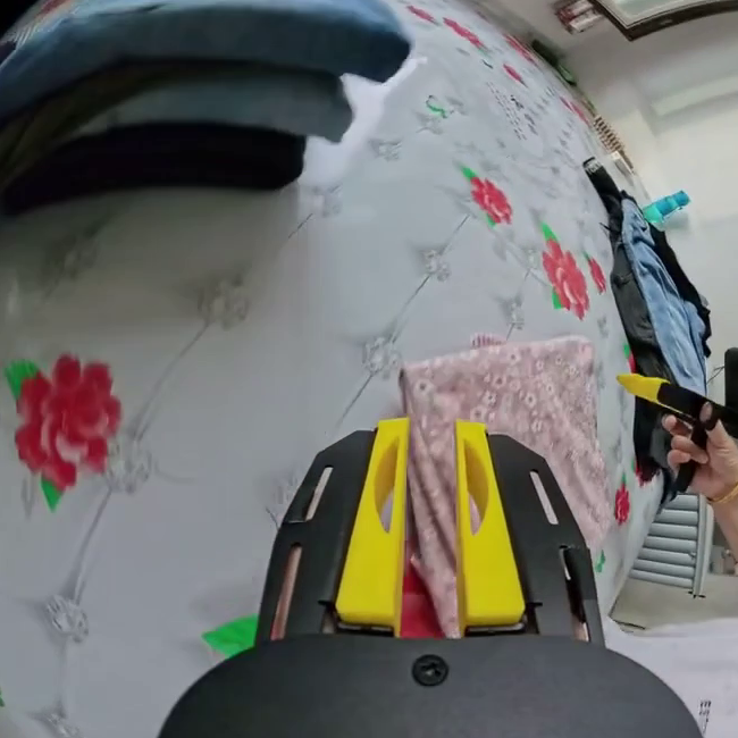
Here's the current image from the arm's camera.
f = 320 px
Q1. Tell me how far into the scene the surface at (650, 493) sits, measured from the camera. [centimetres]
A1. 46.6 centimetres.

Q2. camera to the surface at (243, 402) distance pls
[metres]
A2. 0.196 metres.

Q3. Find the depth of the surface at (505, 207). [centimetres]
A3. 38.4 centimetres.

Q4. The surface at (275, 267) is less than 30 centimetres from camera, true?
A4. Yes.

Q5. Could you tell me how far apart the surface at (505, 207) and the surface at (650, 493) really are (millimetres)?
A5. 643 millimetres.

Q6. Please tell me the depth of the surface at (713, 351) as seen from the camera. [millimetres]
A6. 883 millimetres.

